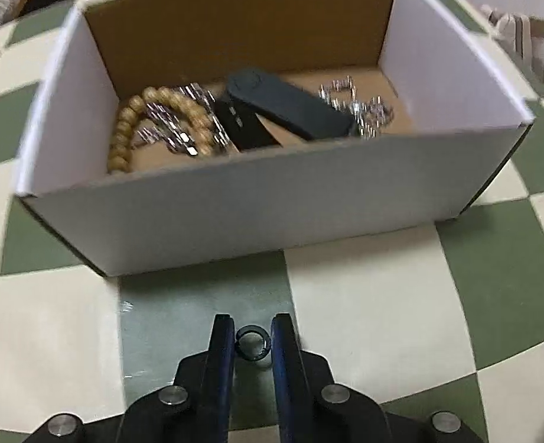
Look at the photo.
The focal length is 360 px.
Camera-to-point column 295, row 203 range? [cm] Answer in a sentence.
Point column 295, row 203 sits 12.2cm from the camera.
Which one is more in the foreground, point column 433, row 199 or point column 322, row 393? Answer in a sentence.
Comparing how far point column 433, row 199 and point column 322, row 393 are from the camera, the nearer is point column 322, row 393.
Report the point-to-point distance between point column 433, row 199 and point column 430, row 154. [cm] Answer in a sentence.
Measured in 3D, the distance from point column 433, row 199 to point column 430, row 154 is 3.8cm.
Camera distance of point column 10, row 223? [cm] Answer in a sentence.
The range from the camera to point column 10, row 223 is 16.3cm.
